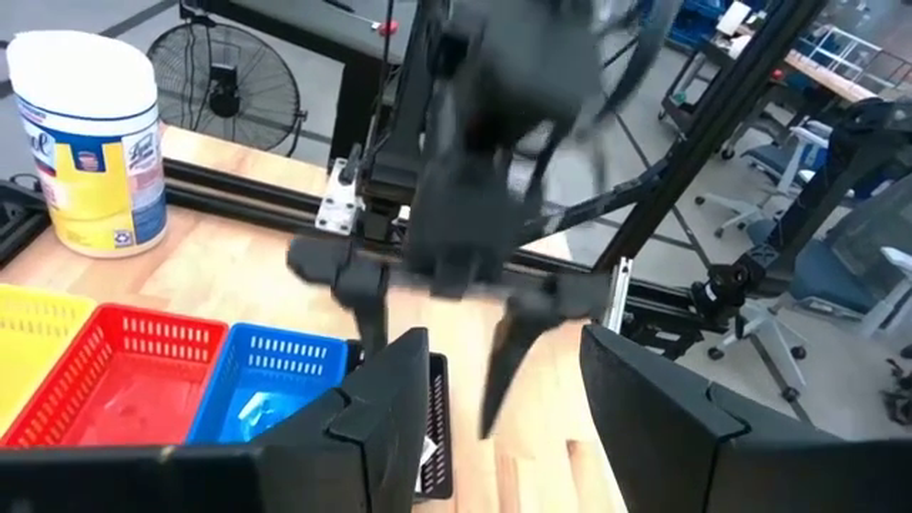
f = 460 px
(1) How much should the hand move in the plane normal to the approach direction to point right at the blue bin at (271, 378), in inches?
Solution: Move 8 inches to the left and 9 inches down.
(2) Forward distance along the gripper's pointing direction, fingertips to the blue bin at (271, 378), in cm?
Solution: That'd be 31 centimeters.
